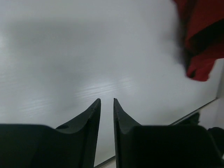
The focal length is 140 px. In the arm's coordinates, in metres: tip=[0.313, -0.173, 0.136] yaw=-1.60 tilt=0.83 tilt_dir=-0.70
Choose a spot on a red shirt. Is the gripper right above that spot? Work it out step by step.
Red shirt: at (200, 39)
Where the gripper would land: (71, 79)
Gap right in the picture: about 0.341 m
Gap up in the picture: about 0.081 m
Picture right, in the arm's axes = (cos(yaw), sin(yaw)) = (cos(-1.60), sin(-1.60)) = (-0.029, -1.000)
Picture up, in the arm's axes = (-sin(yaw), cos(yaw)) = (1.000, -0.029)
Move = gap right * picture right + gap up * picture up = 0.341 * (-0.029, -1.000) + 0.081 * (1.000, -0.029) = (0.071, -0.343) m
Goal = tip + move = (0.313, -0.173) + (0.071, -0.343) = (0.384, -0.516) m
Length of the move = sqrt(0.071^2 + (-0.343)^2) = 0.350 m
Lined up (within 0.02 m)? 0.350 >= 0.02, so no
